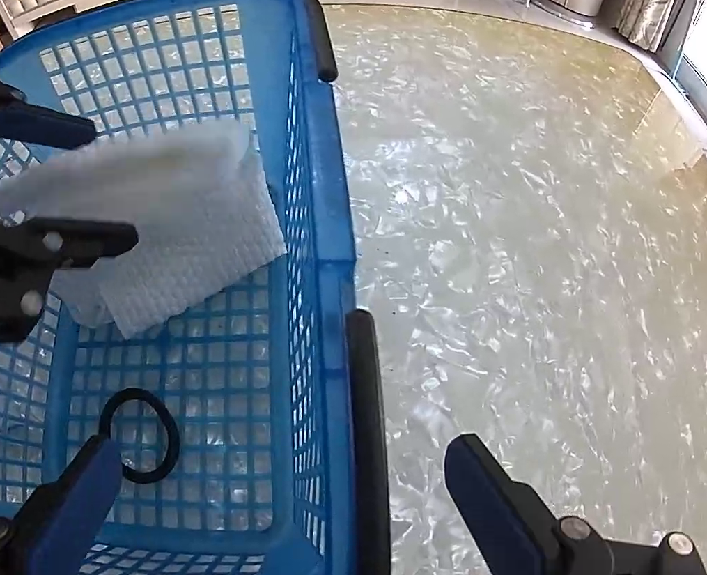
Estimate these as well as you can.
- the spot at pixel <49, 261> distance from lens (cm): 11
- distance camera to the spot at pixel <41, 23> (cm): 114
- depth reading for the spot at pixel <594, 497> (cm): 19
- depth order the spot at pixel <469, 445> vs the spot at pixel <216, 260> - farther: spot at pixel <216, 260>
- point-to-point distance the spot at pixel <216, 260>–the spot at pixel <469, 445> (cm): 15
